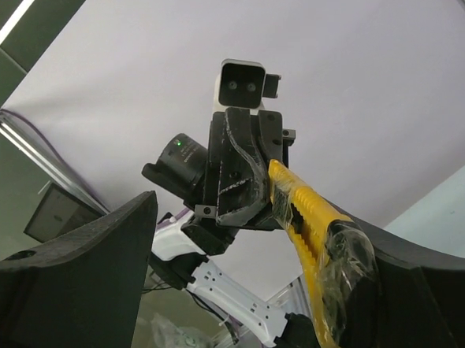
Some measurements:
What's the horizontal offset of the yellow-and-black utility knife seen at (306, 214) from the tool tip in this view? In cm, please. right: 3.0
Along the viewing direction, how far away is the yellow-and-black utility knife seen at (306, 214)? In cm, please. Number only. 11.7
